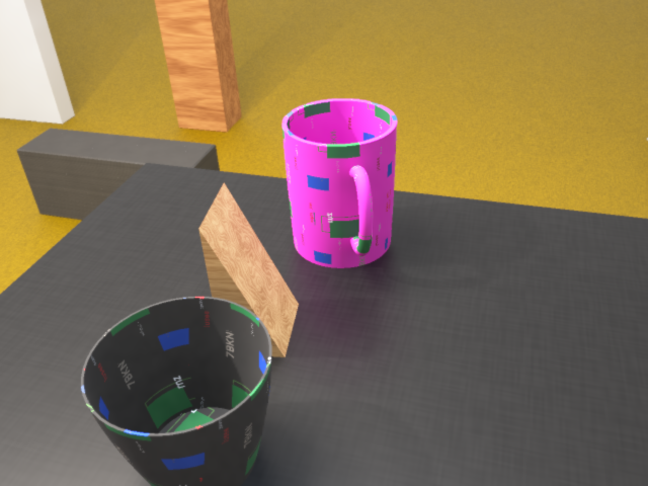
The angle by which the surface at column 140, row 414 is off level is 77°.
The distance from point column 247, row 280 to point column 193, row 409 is 9 cm.
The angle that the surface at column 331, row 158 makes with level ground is 90°.
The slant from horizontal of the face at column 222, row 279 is 90°.
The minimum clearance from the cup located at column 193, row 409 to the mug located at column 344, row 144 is 13 cm.
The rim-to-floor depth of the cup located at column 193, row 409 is 8 cm.
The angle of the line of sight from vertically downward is 55°.
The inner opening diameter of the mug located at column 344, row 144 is 8 cm.
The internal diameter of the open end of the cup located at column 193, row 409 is 9 cm.
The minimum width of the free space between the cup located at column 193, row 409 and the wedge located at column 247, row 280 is 3 cm.
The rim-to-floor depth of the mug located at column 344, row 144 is 11 cm.
